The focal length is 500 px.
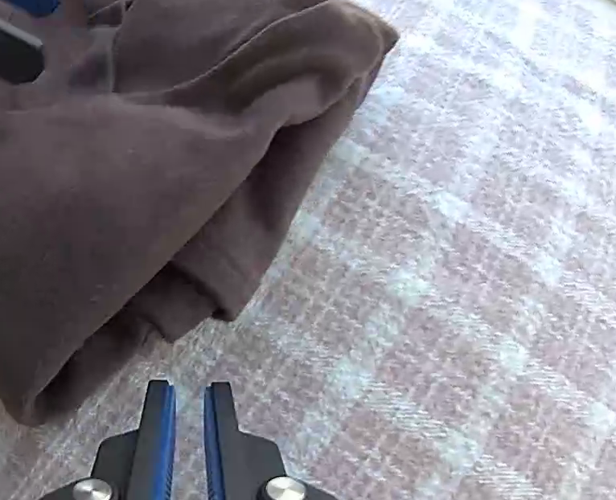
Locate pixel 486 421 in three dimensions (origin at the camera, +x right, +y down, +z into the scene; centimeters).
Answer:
(7.5, 6.6, 18.3)

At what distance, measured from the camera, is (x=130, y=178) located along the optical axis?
0.169 m

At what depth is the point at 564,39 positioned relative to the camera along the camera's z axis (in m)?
0.284

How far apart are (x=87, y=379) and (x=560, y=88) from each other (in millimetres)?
297

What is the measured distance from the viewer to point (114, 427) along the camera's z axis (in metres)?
0.180

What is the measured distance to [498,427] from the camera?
18.2cm

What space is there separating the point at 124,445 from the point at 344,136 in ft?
0.614

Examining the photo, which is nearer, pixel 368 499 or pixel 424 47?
pixel 368 499

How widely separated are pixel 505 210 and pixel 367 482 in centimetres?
13.7

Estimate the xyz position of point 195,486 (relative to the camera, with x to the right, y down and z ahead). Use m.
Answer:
(-0.039, 0.090, 0.169)

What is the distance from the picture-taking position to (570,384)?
0.189 metres

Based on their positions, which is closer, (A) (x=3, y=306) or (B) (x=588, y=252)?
(A) (x=3, y=306)

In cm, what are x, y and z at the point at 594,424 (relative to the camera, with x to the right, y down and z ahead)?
(13.0, 7.1, 18.1)

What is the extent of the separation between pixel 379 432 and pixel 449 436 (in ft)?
0.095

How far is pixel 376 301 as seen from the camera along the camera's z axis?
8.04 inches

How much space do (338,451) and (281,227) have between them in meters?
0.090

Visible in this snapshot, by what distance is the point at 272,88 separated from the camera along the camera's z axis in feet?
0.634

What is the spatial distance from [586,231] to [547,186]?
30 mm

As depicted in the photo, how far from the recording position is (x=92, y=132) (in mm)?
179

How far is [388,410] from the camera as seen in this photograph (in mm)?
185
